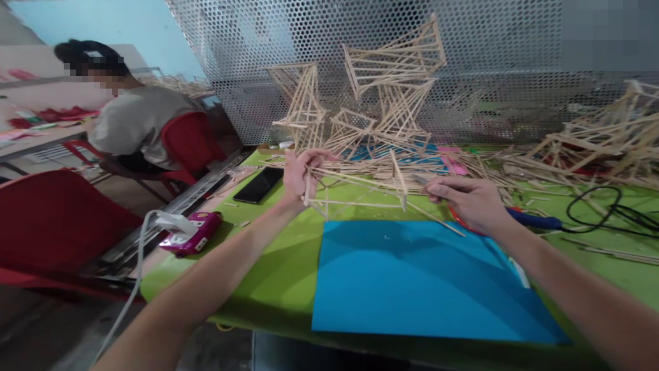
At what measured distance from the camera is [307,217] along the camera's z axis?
426 mm

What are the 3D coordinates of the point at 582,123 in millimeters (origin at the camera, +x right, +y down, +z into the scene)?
(631, -205, 487)

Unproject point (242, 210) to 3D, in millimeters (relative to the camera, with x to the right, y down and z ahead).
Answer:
(-199, 75, 464)

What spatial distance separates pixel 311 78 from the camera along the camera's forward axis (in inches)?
17.98

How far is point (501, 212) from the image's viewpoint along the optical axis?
27.3cm

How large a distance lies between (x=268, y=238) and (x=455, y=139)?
68.7cm

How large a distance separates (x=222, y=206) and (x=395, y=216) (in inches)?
15.42

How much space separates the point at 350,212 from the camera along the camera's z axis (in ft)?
1.396

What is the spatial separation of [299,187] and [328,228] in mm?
145

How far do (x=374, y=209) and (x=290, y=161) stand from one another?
0.232 m

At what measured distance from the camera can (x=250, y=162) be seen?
2.099 ft

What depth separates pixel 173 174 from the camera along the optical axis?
1.366 metres

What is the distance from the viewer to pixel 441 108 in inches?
27.52

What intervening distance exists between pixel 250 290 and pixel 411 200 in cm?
36.3

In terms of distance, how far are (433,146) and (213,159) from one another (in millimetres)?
1604

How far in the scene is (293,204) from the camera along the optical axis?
1.041 feet

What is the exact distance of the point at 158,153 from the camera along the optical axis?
120.3 centimetres

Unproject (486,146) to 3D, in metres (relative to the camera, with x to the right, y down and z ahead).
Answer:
(0.497, -0.164, 0.623)
